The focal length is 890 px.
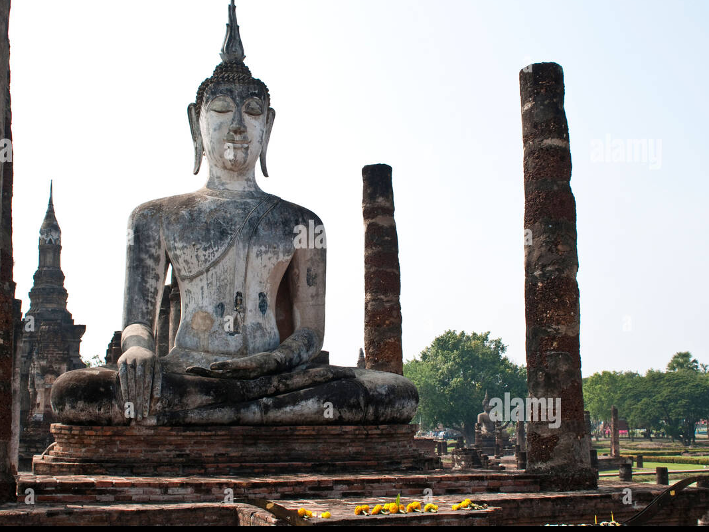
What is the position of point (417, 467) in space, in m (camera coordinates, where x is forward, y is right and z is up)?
(8.63, 0.61, -1.94)

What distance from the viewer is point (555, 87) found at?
951cm

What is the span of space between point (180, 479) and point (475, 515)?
7.83 ft

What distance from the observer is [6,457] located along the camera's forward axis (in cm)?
689

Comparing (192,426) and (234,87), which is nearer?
(192,426)

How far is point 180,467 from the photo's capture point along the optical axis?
7.74 meters

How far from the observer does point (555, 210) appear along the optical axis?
9.22 m

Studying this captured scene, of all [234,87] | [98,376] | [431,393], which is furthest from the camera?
[431,393]

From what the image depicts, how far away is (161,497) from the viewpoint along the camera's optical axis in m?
6.66

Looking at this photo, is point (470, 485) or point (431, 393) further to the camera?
point (431, 393)

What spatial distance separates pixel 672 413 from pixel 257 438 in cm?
6369

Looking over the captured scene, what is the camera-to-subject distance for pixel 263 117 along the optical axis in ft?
32.4

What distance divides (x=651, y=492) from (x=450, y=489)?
1.91 meters

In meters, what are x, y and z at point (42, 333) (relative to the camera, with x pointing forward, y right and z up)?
(29.57, -10.42, -2.24)

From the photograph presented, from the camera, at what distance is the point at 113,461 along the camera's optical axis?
7.68 meters

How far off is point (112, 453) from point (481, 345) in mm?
63053

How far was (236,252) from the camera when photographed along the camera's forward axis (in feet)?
30.4

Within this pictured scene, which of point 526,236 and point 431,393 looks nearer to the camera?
point 526,236

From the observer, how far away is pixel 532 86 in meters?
9.54

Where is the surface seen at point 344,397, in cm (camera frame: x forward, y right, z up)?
(855, -10, -126)

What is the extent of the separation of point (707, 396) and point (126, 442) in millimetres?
65435

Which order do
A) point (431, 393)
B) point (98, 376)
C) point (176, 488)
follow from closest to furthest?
point (176, 488)
point (98, 376)
point (431, 393)

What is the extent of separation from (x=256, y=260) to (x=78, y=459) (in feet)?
9.09
